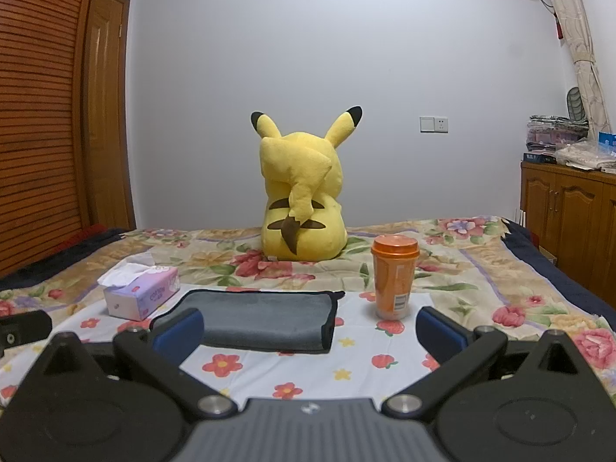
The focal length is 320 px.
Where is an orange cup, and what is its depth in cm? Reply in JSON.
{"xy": [395, 254], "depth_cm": 49.0}
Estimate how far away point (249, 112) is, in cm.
177.6
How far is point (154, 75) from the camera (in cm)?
176.0
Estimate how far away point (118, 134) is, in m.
1.76
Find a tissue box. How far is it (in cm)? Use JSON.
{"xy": [134, 301], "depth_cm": 51.0}
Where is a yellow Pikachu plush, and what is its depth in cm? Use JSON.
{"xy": [301, 167], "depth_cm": 80.1}
